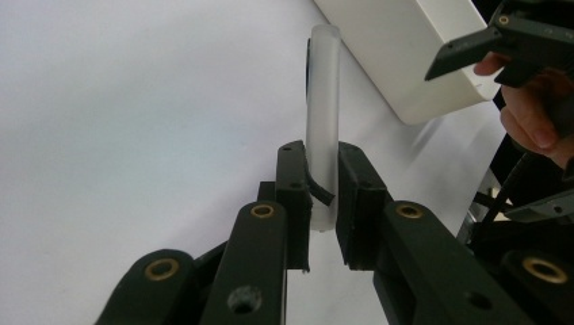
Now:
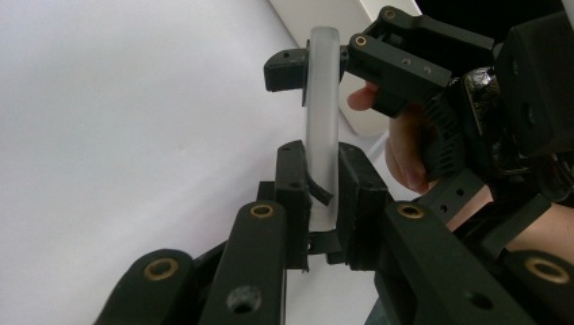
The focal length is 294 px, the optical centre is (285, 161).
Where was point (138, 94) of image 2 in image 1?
[202, 94]
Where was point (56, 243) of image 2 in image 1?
[146, 233]
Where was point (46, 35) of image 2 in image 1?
[123, 46]
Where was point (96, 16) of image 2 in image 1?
[162, 25]
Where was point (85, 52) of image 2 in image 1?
[155, 58]
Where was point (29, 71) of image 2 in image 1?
[112, 79]
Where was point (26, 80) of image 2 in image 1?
[110, 88]
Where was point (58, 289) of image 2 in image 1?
hidden
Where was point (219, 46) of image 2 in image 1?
[269, 45]
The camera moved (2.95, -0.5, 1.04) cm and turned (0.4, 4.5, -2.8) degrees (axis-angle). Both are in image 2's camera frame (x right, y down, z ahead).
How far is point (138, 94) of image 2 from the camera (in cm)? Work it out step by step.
Match in image 1: (202, 94)
Lens distortion: small
Without the rotation = (202, 94) rotated by (-0.4, -4.5, 2.8) degrees = (180, 90)
Parallax in x = 180 - 138 = 42 px
Pixels from centre = 180 - 285 = -105 px
Depth = (focal length * move right - pixels from centre * move ahead) / parallax = (294 * 2.95 - (-105) * 1.04) / 42 = (867.3 - (-109.2)) / 42 = 976.5 / 42 = 23.2 cm
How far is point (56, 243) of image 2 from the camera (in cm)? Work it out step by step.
Match in image 1: (146, 233)
Lens distortion: small
Without the rotation = (146, 233) rotated by (-0.4, -4.5, 2.8) degrees = (113, 231)
Parallax in x = 113 - 56 = 57 px
Pixels from centre = 113 - 285 = -172 px
Depth = (focal length * move right - pixels from centre * move ahead) / parallax = (294 * 2.95 - (-172) * 1.04) / 57 = (867.3 - (-178.88)) / 57 = 1046.18 / 57 = 18.4 cm
